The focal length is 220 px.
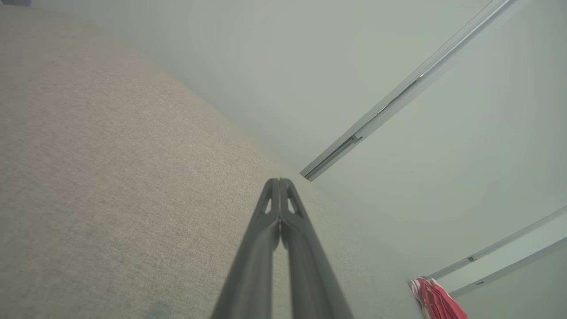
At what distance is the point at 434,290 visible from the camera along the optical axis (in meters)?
0.49

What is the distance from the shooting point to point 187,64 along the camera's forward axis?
636 mm

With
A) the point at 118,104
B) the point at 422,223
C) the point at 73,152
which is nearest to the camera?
the point at 73,152

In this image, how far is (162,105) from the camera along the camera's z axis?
1.021 feet

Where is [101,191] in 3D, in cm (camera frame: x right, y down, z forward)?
(-14.9, 1.7, 17.5)

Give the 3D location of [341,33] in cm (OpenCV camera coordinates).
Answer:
(16.6, -38.7, 60.5)

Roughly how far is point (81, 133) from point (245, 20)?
54.5 centimetres

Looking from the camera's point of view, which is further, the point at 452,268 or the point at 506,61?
the point at 452,268

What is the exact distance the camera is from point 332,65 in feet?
2.14

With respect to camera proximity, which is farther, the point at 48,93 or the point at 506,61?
the point at 506,61

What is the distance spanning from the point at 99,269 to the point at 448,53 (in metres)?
0.90

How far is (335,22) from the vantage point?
0.59 meters

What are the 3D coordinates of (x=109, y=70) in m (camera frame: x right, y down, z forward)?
(-0.234, -0.135, 0.283)

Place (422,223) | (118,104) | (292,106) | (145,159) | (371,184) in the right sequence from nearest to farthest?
(145,159)
(118,104)
(292,106)
(371,184)
(422,223)

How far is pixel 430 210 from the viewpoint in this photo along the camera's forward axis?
962 mm

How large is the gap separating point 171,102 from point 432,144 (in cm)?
86.0

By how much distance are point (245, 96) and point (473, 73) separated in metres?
0.73

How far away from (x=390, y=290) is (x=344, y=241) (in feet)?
0.44

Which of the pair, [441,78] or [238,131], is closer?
[238,131]

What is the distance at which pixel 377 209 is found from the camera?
0.97 m

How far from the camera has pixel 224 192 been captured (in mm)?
273

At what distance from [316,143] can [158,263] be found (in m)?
0.68

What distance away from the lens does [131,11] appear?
55.5 cm
